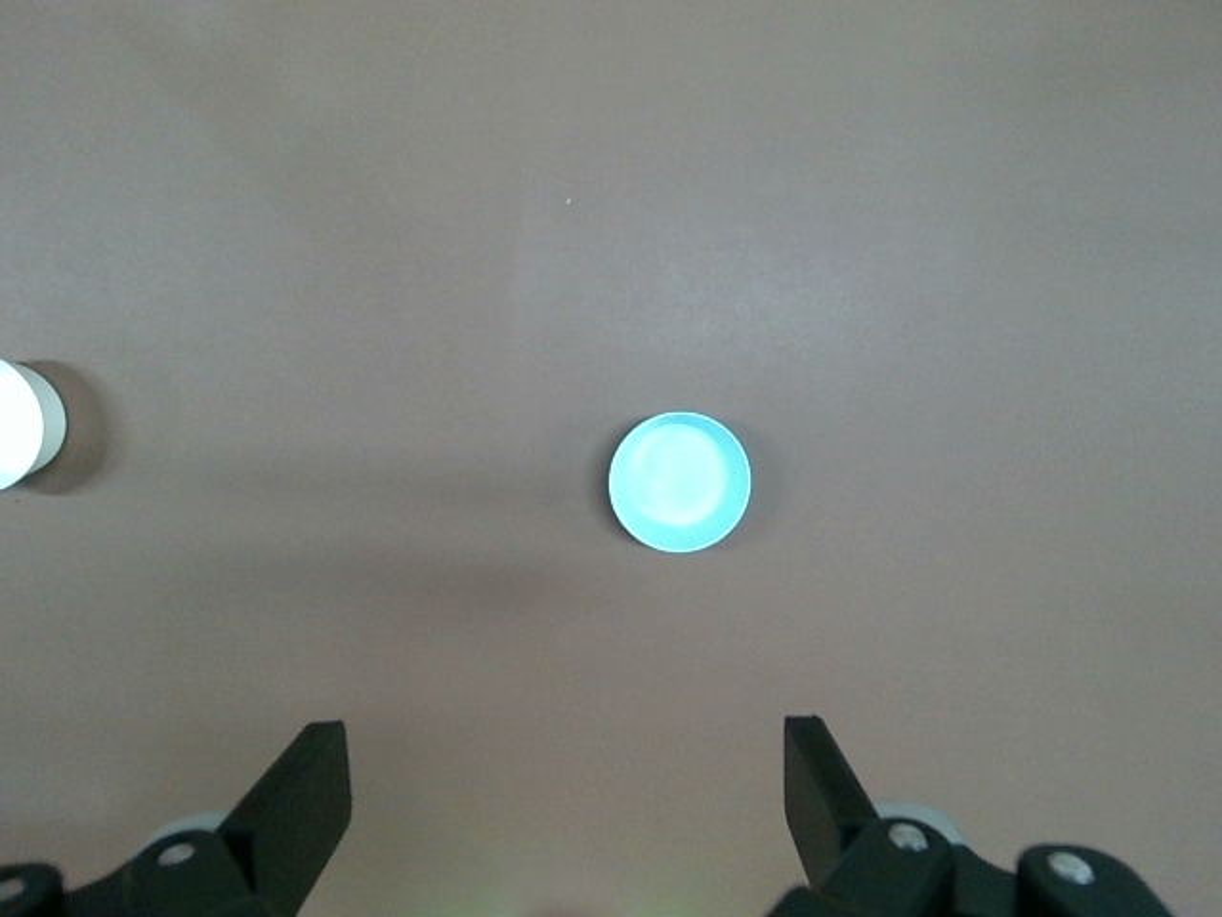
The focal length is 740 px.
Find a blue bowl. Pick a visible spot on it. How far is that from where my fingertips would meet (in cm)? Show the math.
Where the fingertips would meet: at (567, 730), depth ≈ 16.4 cm
Blue bowl: at (680, 469), depth ≈ 66.2 cm
Forward = object depth − fingertip depth = 66.2 − 16.4 = 49.8 cm
Right of the fingertips ≈ 6.9 cm
Down from the fingertips ≈ -5.3 cm
Distance = √(forward² + right² + down²) = √(49.8² + 6.9² + (-5.3)²) = 50.6 cm
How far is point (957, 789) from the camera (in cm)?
71.0
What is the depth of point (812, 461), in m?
0.669
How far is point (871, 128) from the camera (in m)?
0.633
